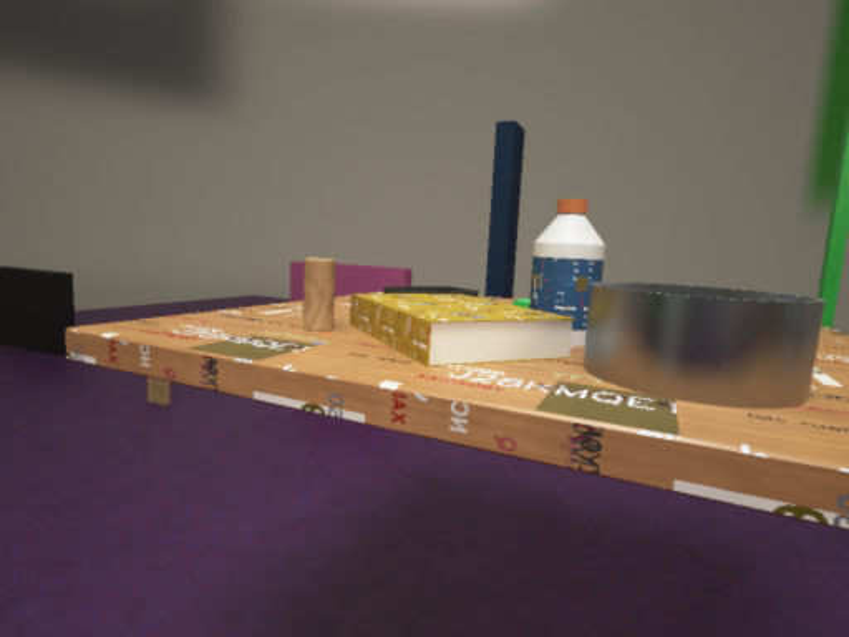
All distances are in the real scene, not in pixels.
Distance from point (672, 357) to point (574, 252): 18 cm
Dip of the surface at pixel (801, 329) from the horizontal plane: 89 degrees
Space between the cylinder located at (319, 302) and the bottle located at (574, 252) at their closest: 20 cm
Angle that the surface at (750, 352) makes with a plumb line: 1 degree
